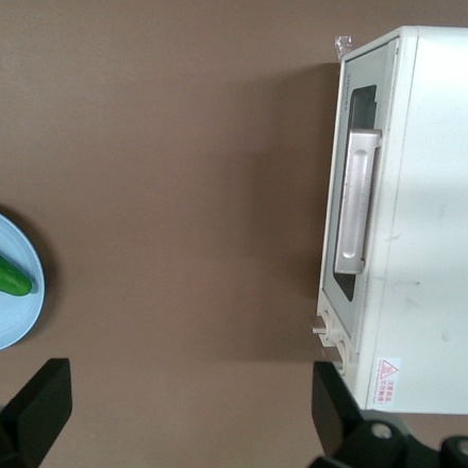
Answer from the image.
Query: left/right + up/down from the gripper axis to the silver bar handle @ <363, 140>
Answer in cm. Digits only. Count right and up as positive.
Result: [+12.9, +9.6]
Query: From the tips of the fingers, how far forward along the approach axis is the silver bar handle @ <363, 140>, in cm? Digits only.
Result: 21.7
